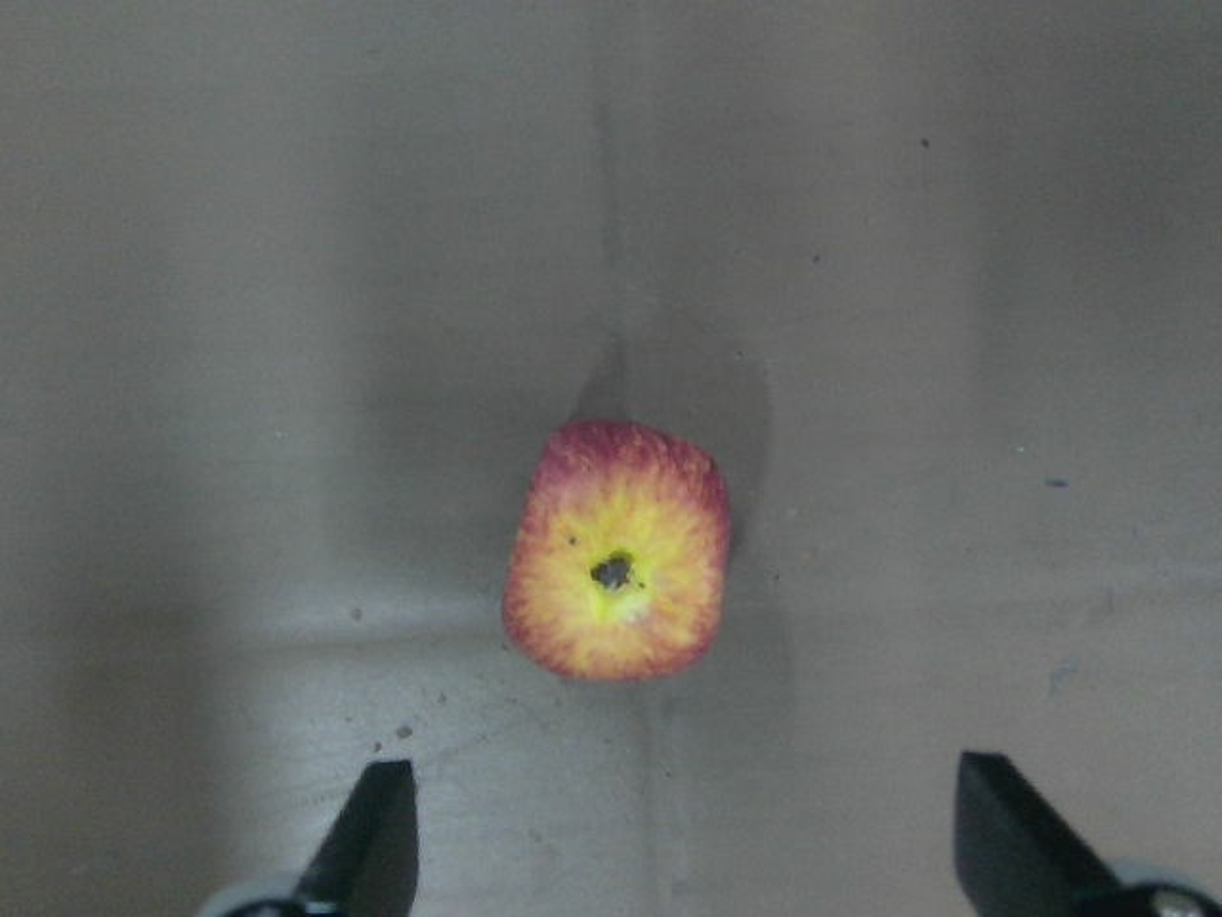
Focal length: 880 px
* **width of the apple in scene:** 2.0 inches.
